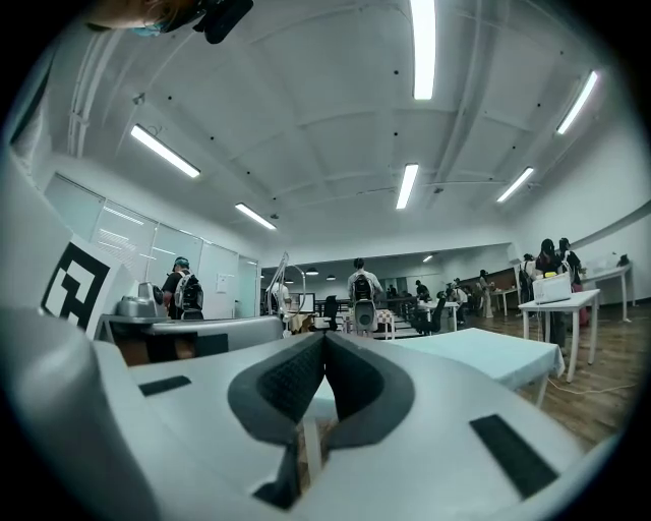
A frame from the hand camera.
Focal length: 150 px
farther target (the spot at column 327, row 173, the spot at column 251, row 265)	The spot at column 251, row 265
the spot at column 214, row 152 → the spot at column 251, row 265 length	3.30 m
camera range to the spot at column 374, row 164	2.72 m
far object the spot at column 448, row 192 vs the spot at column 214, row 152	The spot at column 448, row 192
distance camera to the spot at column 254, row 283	4.56 m
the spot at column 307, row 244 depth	4.47 m
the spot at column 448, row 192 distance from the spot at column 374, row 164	2.15 m
